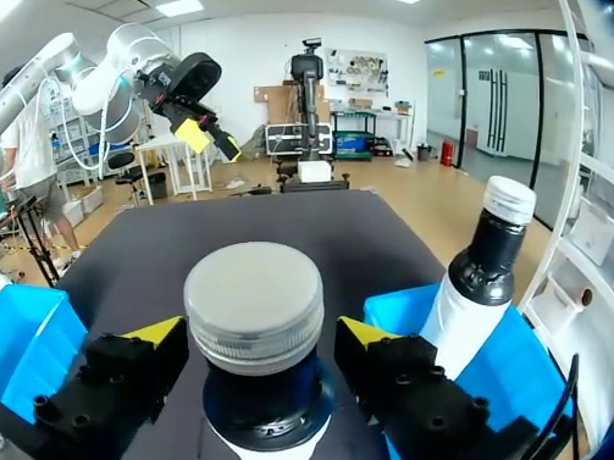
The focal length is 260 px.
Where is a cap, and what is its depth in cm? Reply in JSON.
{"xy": [244, 332], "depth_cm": 6.4}
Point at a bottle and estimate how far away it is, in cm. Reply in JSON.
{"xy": [475, 293], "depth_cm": 13.2}
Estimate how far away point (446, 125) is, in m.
3.390
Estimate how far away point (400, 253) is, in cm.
39.8
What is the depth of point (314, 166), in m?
2.391
